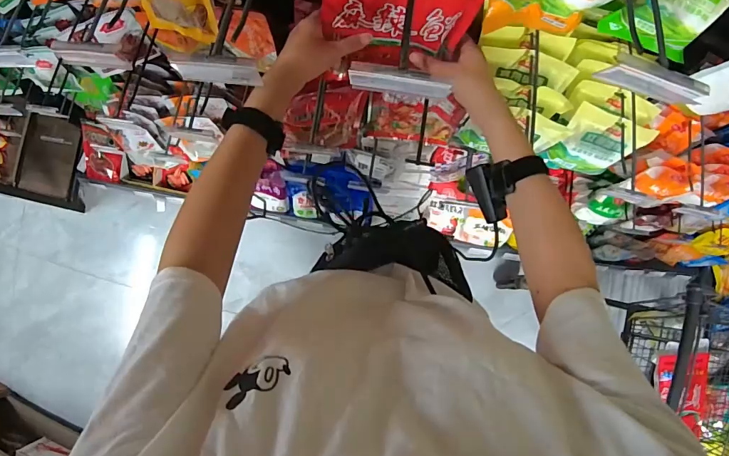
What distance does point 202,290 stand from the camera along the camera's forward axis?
0.332 meters

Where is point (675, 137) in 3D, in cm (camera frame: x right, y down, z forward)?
(57.7, -15.1, 65.2)

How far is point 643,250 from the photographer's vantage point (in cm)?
124.8

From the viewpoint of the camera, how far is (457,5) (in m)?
0.435

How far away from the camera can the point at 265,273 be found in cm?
138.3

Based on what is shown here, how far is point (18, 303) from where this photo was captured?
50.83 inches

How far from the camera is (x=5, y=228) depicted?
4.480 feet

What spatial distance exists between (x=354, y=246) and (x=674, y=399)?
22.81 inches

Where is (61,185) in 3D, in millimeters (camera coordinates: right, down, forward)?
(-1076, -122, 1286)

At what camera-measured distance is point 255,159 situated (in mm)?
404

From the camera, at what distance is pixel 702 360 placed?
2.485 feet

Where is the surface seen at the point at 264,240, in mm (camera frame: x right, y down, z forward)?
(-353, 48, 1525)

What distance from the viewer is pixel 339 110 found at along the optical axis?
70.9cm
